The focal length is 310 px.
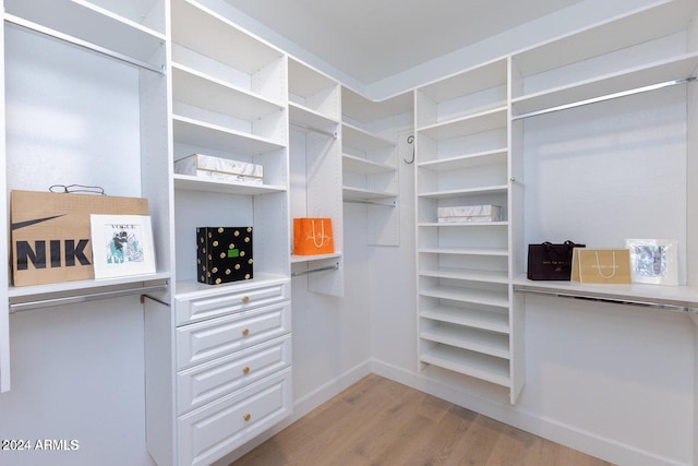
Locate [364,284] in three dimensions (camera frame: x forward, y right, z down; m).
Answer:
(2.96, 0.15, 0.49)

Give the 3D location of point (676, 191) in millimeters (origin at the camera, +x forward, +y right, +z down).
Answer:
(1669, 1766, -223)

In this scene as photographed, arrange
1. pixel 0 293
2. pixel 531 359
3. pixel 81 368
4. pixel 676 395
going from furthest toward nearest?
pixel 531 359
pixel 676 395
pixel 81 368
pixel 0 293

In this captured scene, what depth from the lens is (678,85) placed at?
165 centimetres

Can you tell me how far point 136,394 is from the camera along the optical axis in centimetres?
153

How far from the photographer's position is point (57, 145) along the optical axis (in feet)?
4.30

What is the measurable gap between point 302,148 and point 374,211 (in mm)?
953

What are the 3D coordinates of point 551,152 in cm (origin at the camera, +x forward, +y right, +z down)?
(204, 133, -53)

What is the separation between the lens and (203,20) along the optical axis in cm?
147

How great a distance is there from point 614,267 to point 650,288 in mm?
168

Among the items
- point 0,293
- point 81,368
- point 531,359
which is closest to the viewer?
point 0,293

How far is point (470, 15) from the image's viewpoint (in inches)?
80.4

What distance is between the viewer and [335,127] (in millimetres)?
2121

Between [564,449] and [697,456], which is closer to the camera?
[697,456]

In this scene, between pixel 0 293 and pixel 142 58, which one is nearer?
pixel 0 293

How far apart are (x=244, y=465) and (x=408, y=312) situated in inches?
63.5

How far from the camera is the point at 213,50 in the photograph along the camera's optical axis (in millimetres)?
1716

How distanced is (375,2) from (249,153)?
1213 mm

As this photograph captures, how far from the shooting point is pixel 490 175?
230 cm

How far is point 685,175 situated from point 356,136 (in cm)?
198

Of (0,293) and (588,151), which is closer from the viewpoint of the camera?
(0,293)

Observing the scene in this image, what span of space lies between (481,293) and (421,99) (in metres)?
1.50

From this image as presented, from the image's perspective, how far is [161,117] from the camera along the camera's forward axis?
1333mm
